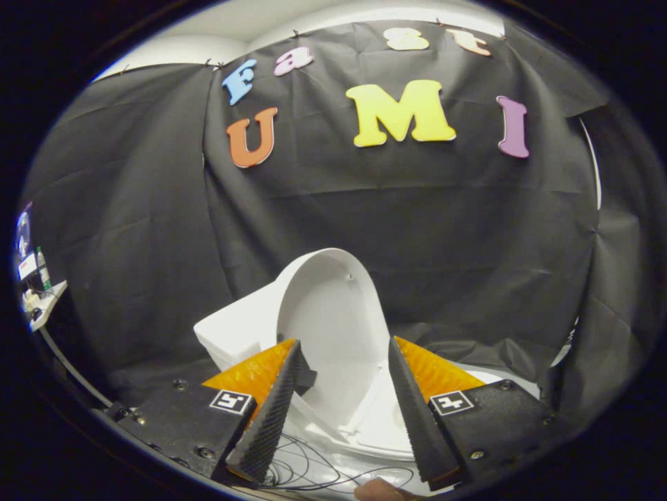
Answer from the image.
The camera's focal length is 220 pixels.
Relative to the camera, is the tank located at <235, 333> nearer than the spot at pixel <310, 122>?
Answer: Yes.
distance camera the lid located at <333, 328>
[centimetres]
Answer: I'd say 42.6 cm.
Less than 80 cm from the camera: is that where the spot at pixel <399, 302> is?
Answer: No.
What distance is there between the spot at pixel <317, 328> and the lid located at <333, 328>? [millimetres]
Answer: 57 mm
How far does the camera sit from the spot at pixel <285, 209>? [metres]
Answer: Depth: 1.059 m.
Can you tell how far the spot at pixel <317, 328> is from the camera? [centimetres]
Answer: Around 38.1 cm.
